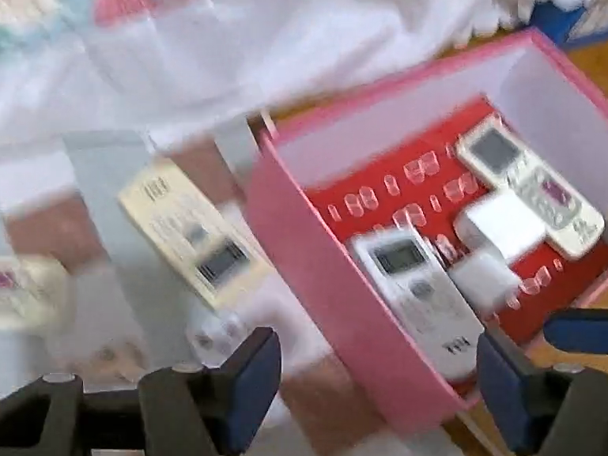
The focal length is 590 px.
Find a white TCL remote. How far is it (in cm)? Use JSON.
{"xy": [500, 159], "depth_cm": 50.7}
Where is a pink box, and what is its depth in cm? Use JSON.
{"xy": [526, 77], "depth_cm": 53.0}
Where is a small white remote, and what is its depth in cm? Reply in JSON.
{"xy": [403, 266], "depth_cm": 42.1}
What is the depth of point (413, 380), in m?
0.33
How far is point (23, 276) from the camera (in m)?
0.36
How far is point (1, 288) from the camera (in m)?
0.36
